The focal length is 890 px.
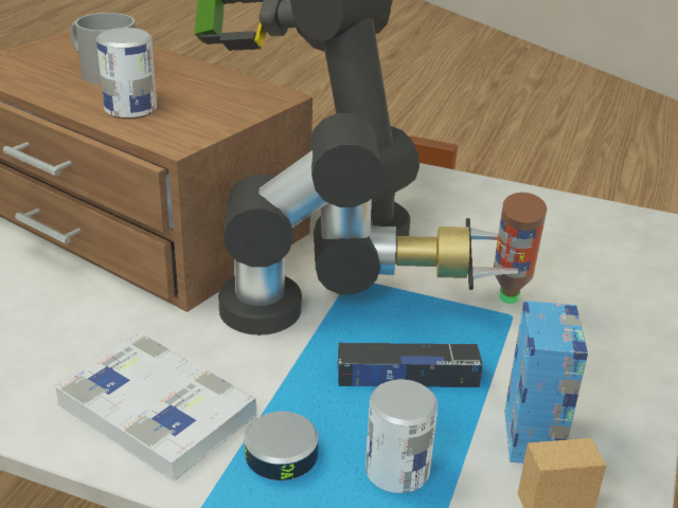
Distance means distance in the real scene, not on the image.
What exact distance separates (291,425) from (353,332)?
24.3 cm

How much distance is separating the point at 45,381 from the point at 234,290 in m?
0.283

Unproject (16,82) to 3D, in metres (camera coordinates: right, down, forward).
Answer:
(-0.491, -0.262, 1.360)

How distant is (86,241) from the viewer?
1338 millimetres

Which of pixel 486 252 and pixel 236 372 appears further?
pixel 486 252

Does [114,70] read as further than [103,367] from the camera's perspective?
Yes

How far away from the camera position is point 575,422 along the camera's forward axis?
3.646 ft

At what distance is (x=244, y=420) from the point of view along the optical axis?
3.563 ft

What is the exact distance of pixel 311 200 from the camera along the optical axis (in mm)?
1155

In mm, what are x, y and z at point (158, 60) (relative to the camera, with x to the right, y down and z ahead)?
(-295, -315, 1458)

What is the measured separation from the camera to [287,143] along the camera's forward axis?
1338mm

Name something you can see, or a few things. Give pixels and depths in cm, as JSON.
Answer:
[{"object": "box", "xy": [545, 376], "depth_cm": 97.7}, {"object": "book", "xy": [156, 404], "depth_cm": 106.9}]

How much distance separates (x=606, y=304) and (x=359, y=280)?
383mm

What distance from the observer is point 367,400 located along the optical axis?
1.132 m

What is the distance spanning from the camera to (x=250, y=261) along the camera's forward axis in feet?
3.877

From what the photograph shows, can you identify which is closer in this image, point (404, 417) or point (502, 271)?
point (404, 417)

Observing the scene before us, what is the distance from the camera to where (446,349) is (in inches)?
45.80

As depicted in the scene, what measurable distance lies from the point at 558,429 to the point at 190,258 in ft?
1.788
